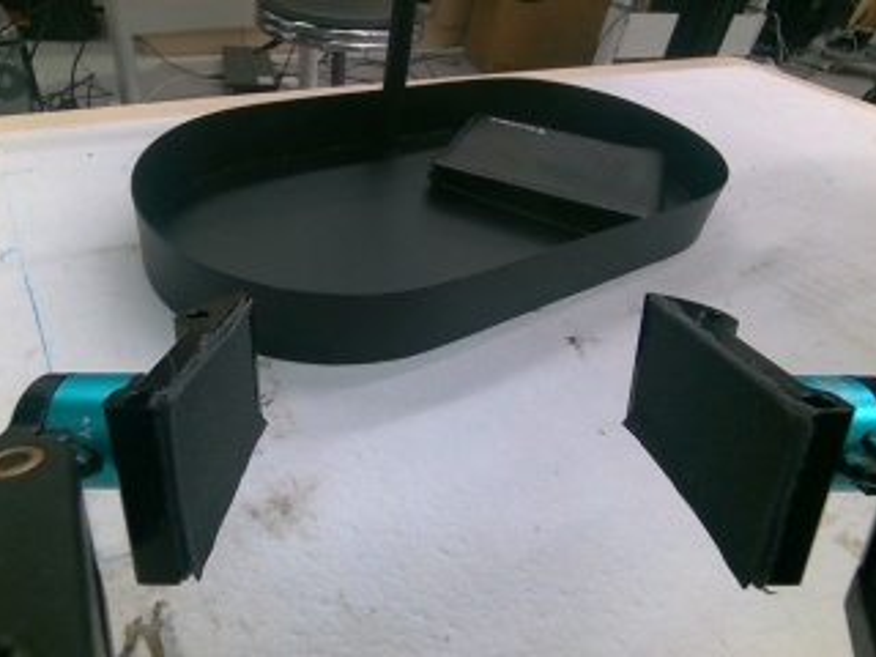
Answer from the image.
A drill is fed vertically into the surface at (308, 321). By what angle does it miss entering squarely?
88 deg
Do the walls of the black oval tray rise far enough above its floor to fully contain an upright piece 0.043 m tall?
no
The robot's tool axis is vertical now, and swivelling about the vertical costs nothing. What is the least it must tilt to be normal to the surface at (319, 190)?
3 deg
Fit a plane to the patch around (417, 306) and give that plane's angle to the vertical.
2 deg
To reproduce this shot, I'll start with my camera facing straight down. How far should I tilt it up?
51 deg
